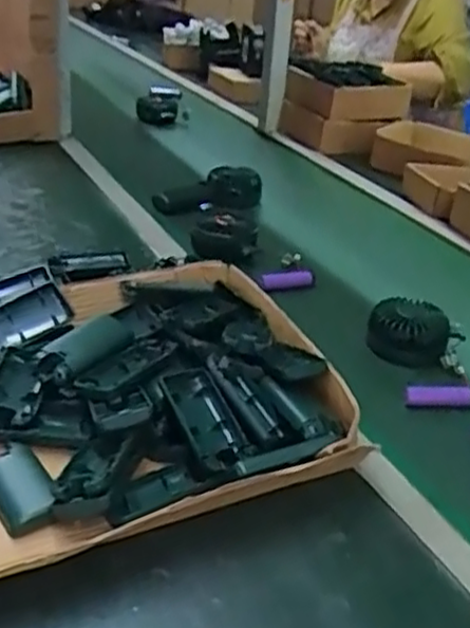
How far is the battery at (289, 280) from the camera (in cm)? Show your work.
Opposite edges: (259, 283), (313, 277)
True size ~ 6.9 cm
Apparent size = sqrt((313 - 259)**2 + (283 - 277)**2) = 54 px
Focal length ~ 730 px
Depth = focal length * true size / apparent size = 730 * 6.9 / 54 = 93.3 cm
